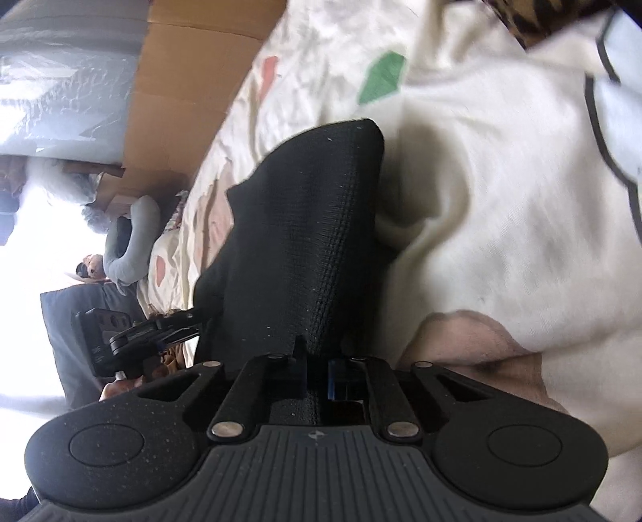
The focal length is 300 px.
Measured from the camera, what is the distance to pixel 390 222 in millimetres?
150

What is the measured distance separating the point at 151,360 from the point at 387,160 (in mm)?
314

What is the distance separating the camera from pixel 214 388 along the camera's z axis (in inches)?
2.97

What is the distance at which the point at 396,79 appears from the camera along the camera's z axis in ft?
0.498

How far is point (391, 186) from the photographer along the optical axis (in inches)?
5.93

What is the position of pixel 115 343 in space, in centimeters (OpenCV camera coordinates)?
(-20.8, 7.4, 25.1)

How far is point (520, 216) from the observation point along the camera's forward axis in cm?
8.8

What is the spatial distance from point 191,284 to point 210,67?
0.415 meters

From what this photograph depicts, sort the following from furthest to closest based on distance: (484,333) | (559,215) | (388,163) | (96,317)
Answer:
(96,317)
(388,163)
(484,333)
(559,215)

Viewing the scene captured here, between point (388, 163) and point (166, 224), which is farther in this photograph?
point (166, 224)

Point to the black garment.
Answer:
(297, 240)

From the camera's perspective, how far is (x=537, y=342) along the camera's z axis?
8.1 cm

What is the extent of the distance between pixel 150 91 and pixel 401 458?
2.144 ft

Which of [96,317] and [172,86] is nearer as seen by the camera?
[96,317]

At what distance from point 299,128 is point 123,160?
658mm

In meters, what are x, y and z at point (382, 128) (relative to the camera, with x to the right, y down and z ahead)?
(0.039, -0.086, 0.162)

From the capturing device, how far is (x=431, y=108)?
12.2cm

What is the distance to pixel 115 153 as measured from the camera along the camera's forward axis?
635 millimetres
